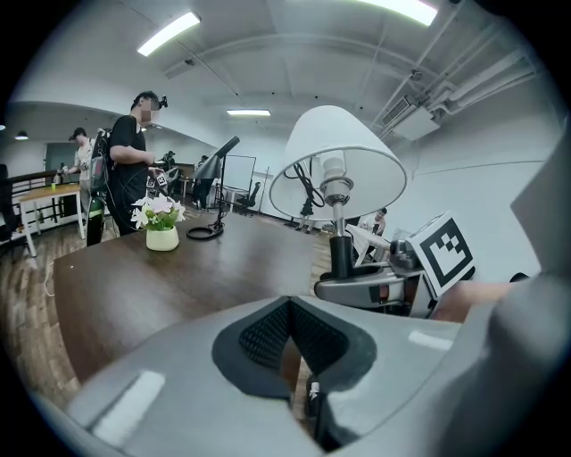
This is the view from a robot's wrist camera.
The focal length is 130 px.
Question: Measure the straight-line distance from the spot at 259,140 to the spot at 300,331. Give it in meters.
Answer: 4.859 metres

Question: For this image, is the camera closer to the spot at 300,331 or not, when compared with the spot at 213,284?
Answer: Yes

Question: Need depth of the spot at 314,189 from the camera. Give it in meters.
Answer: 0.269 metres

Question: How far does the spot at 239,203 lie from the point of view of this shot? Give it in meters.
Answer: 3.878 metres

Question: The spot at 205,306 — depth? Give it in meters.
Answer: 0.259 metres

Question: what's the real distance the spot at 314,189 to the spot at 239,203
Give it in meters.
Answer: 3.955 metres

